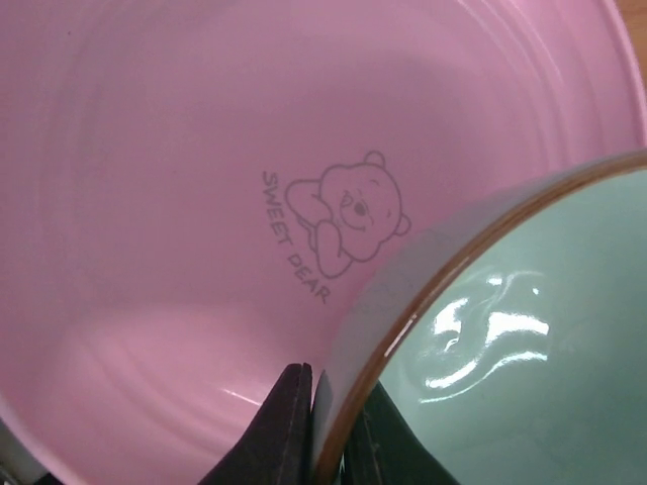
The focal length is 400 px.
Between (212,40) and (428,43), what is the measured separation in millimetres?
67

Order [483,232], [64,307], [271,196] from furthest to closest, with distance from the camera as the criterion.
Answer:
1. [271,196]
2. [64,307]
3. [483,232]

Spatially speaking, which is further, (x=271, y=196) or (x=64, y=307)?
(x=271, y=196)

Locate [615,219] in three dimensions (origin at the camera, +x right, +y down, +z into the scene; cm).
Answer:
(7.5, -0.6, 10.0)

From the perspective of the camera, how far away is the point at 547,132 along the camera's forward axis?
136 mm

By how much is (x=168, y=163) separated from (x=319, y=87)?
0.166 ft

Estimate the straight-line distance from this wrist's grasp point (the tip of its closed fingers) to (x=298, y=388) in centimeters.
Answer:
2.0

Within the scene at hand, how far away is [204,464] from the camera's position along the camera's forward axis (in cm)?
11.2

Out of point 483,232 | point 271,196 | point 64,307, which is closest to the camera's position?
point 483,232

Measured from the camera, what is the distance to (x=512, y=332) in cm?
12.8

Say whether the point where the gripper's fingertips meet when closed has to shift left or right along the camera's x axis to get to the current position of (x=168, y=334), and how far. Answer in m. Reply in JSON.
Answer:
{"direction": "left", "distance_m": 0.045}

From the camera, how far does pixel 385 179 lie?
0.427 ft

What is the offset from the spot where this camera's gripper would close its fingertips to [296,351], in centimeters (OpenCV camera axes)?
(-0.9, 0.0, 3.2)

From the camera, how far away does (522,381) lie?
13.0 centimetres

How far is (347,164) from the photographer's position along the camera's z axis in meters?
0.126

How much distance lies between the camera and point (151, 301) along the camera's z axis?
0.112m

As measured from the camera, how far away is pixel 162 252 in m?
0.112

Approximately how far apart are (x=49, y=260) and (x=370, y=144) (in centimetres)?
9.6

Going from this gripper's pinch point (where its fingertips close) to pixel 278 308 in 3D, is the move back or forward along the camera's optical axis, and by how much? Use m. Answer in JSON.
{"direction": "forward", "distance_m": 0.029}

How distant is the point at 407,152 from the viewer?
0.131 m

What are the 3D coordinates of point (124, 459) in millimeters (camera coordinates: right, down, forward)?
(-50, 55, 99)

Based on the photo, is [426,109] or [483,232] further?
[426,109]

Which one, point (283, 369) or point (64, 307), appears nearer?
point (64, 307)

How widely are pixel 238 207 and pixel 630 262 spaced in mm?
112

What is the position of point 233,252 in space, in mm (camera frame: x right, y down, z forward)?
(-26, 3, 119)

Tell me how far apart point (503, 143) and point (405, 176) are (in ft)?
0.126

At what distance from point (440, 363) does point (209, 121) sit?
10.3 cm
